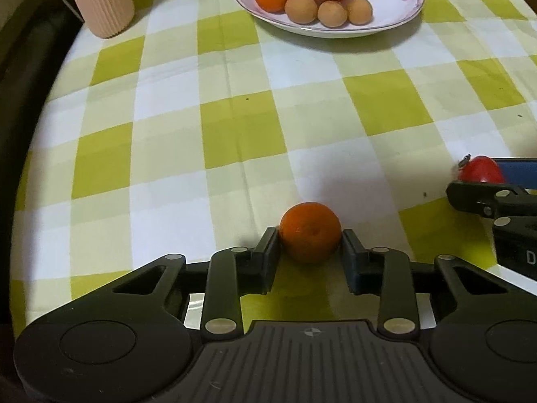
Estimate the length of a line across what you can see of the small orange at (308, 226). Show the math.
True size ≈ 3.0 cm
Opposite edges: (300, 203), (321, 261)
Size in pixels = sqrt((321 - 300)^2 + (261 - 203)^2) = 62 px
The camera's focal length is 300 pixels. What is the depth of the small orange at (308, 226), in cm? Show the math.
Depth = focal length * true size / size in pixels = 300 * 3.0 / 62 = 14.5 cm
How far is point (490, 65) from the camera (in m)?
0.243
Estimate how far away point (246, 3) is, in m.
0.224
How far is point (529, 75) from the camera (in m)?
0.240
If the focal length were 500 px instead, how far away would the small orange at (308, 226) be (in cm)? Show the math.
Depth = focal length * true size / size in pixels = 500 * 3.0 / 62 = 24.2 cm
